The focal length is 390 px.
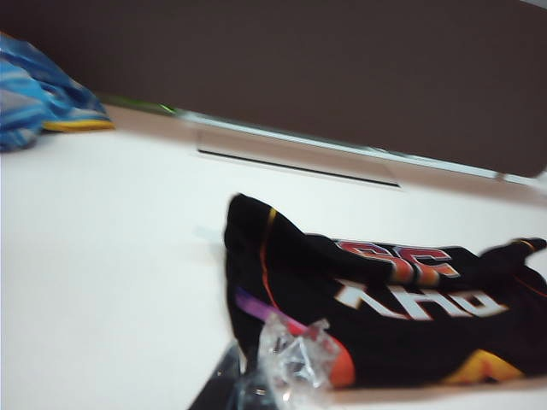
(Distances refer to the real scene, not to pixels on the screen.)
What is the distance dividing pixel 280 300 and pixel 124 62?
527mm

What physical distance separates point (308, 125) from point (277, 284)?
0.456 m

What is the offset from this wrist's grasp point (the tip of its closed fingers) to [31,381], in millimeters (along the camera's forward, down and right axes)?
(166, 80, -159)

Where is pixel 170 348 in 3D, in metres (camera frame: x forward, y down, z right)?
(0.310, 0.114, -0.088)

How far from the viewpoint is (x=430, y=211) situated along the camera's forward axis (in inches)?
26.21

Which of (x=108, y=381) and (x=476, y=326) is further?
(x=476, y=326)

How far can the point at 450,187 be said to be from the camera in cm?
79.3

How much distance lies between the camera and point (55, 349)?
11.23 inches

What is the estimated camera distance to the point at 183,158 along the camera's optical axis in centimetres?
60.4

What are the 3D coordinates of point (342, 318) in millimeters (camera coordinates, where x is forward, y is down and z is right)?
(368, 106, 58)

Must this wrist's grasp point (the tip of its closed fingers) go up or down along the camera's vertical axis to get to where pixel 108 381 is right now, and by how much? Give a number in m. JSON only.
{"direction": "down", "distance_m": 0.086}

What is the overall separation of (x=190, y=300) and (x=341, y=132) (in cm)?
53.4

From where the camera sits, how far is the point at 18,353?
0.276 m

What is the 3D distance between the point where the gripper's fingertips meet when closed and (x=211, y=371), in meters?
0.230

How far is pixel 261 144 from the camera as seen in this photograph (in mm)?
735

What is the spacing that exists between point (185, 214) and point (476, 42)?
605mm

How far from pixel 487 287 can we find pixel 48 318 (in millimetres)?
472

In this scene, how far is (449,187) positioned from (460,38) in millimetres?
279

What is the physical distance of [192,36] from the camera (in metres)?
0.656

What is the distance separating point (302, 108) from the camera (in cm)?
75.1

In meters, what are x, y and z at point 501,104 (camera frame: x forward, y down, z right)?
(0.785, -0.204, 0.443)

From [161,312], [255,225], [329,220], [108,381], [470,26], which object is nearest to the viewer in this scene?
[108,381]

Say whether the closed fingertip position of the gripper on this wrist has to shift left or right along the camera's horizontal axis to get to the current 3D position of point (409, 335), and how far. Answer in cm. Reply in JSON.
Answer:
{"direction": "right", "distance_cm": 13.2}

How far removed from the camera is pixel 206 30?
2.139 ft

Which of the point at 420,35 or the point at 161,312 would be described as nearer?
the point at 161,312

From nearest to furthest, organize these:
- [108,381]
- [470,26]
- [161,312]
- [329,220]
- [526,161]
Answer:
[108,381] < [161,312] < [329,220] < [470,26] < [526,161]
